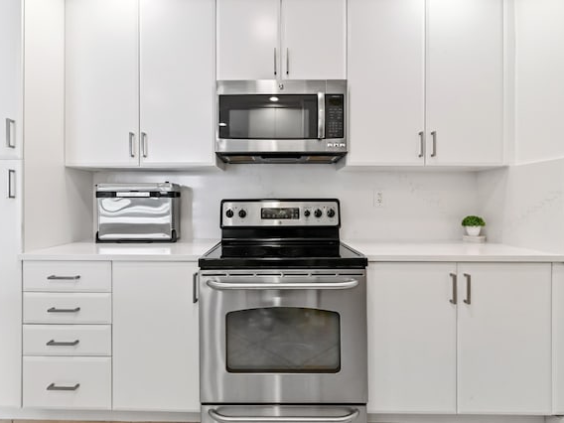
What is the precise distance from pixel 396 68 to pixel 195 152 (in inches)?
45.3

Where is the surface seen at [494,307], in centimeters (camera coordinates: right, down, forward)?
(94, 42, 171)

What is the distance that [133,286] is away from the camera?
173 centimetres

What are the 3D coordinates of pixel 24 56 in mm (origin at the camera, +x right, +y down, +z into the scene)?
(-1199, -723, 1746)

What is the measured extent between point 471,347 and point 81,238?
2154 mm

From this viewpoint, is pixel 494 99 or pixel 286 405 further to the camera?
pixel 494 99

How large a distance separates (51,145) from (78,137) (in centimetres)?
15

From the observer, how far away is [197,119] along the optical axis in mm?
2018

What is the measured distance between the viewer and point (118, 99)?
2.02 metres

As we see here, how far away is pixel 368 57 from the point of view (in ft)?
6.60

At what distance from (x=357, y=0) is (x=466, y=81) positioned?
0.71 m

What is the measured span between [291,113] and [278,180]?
19.8 inches

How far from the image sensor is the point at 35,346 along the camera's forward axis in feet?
5.69

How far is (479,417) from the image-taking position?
1805 millimetres

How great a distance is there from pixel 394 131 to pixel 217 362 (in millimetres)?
1441

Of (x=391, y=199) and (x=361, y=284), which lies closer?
(x=361, y=284)

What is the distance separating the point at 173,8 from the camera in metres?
2.00

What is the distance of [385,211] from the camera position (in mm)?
2375

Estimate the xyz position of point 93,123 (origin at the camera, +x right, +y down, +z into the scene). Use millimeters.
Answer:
(-1014, -473, 2033)

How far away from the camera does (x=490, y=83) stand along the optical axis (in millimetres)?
2023

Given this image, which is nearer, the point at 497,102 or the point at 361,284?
the point at 361,284
